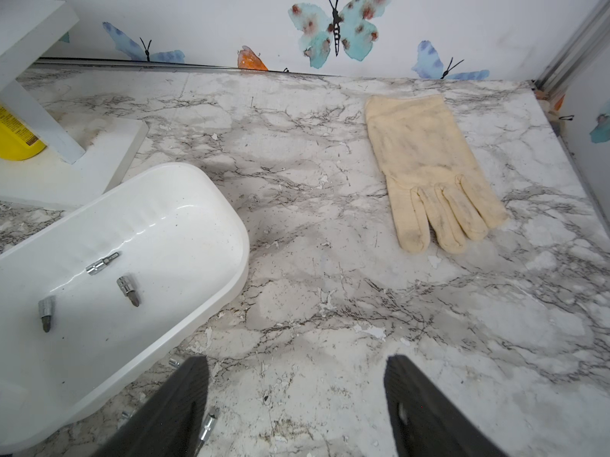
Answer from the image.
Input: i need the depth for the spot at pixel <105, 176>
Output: ~324 millimetres
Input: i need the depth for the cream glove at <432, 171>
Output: ~350 millimetres
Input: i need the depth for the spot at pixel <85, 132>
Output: ~357 millimetres
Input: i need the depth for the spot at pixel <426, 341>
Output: ~269 millimetres
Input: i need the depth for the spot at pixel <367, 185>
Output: ~352 millimetres
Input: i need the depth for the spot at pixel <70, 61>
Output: ~461 millimetres
